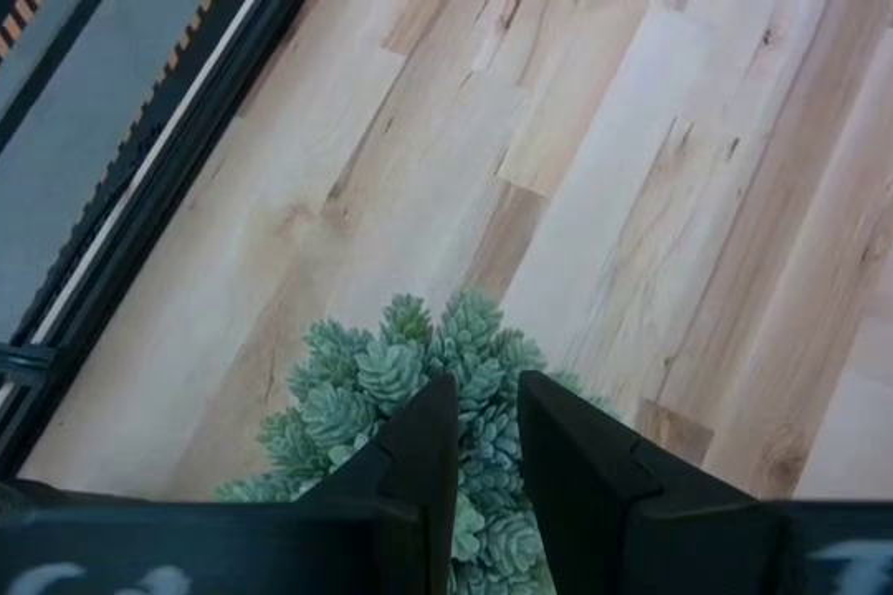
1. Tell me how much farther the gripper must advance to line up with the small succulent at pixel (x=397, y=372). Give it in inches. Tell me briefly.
2.5 inches more.
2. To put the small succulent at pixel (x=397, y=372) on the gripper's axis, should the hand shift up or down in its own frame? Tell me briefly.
Go down.
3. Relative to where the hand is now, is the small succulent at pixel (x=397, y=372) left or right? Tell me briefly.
Going by the photo, left.
